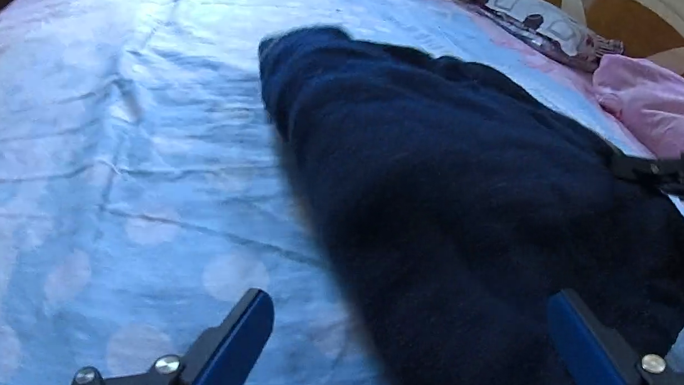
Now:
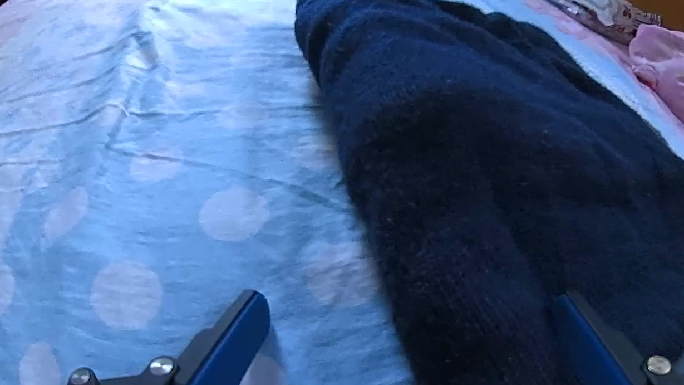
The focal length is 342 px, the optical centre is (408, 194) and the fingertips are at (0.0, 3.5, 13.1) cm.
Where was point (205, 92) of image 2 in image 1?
[192, 149]
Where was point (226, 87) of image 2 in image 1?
[212, 145]
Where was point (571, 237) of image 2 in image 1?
[537, 280]
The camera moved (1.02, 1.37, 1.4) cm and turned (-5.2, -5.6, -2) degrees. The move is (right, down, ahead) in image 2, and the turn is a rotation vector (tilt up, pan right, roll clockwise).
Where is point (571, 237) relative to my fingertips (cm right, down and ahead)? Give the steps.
Same point in image 1: (537, 280)
Lens distortion: too large to triangulate
Estimated depth: about 12.3 cm
Right of the camera: about 6.4 cm
Down from the camera: about 1.7 cm
From the fingertips = (right, down, depth) - fingertips = (6.4, 1.7, 12.3) - (0.0, 3.5, 13.1) = (6.4, -1.8, -0.8) cm
If I closed now, would that point be between the fingertips? no
